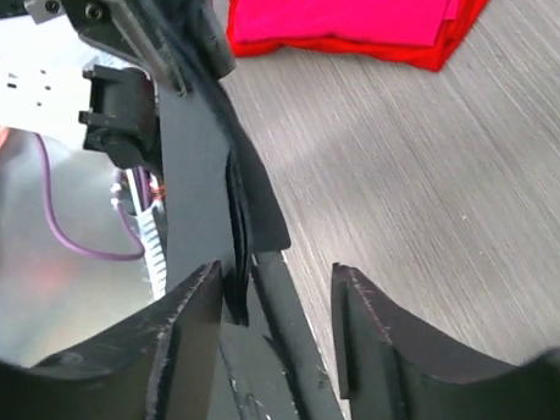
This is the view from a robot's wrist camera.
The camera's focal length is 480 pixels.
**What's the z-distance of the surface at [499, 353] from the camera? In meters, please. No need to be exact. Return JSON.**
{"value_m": 0.38}

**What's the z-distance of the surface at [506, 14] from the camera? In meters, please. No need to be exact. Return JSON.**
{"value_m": 0.45}

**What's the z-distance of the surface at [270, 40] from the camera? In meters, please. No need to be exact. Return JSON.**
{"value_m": 0.54}

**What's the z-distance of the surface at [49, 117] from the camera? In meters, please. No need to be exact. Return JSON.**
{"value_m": 0.45}

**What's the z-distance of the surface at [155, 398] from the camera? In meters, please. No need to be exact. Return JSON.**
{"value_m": 0.08}

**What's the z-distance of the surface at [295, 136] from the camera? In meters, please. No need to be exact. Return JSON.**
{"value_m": 0.52}

